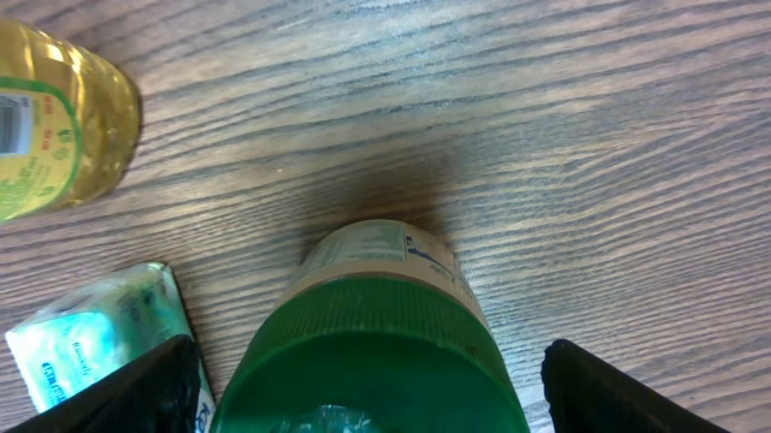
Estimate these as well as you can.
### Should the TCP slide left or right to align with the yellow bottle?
Left

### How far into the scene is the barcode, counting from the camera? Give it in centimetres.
10.2 cm

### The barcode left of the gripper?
Yep

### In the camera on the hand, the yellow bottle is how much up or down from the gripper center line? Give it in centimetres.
5.5 cm up

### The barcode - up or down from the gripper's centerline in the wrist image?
Up

